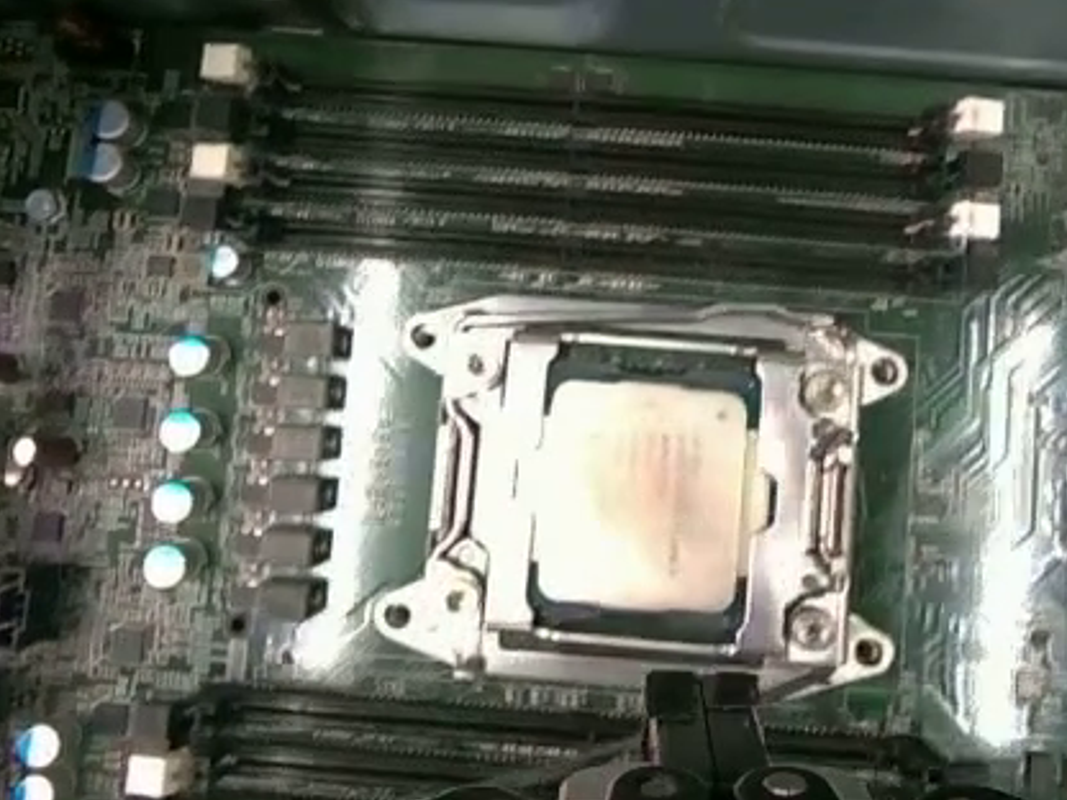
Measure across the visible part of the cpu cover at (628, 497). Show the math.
Actual size ≈ 7.5 cm
Edge pixels: (617, 685), (641, 303)
Size in the image = sqrt((641 - 617)^2 + (685 - 303)^2) = 383 px
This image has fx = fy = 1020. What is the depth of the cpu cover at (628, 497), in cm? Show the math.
Depth = focal length * actual size / size in the image = 1020 * 7.5 / 383 = 20.0 cm
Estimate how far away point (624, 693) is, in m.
0.199
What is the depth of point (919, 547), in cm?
20.4
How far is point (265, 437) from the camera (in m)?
0.204
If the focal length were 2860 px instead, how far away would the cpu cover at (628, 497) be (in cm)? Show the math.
Depth = focal length * actual size / size in the image = 2860 * 7.5 / 383 = 56.0 cm
